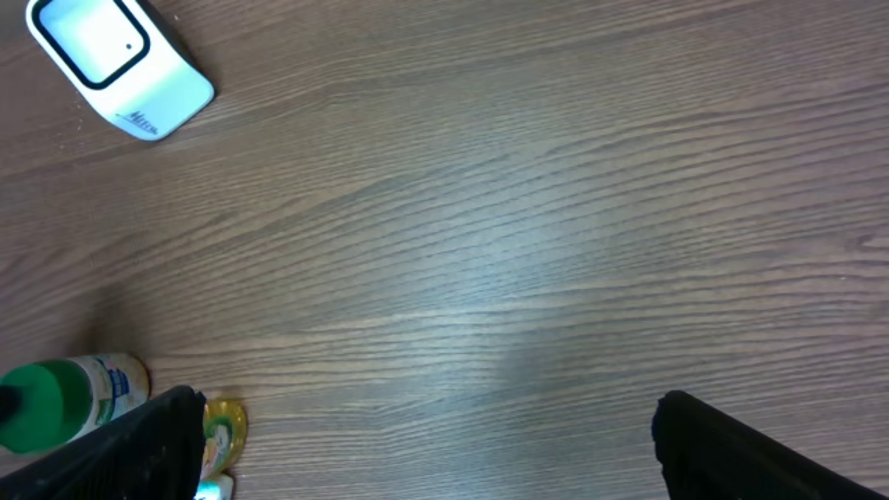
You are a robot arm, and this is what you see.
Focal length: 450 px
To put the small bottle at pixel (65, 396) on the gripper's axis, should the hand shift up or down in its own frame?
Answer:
down
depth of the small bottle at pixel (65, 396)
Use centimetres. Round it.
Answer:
roughly 34 centimetres
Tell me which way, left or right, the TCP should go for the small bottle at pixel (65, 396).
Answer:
left
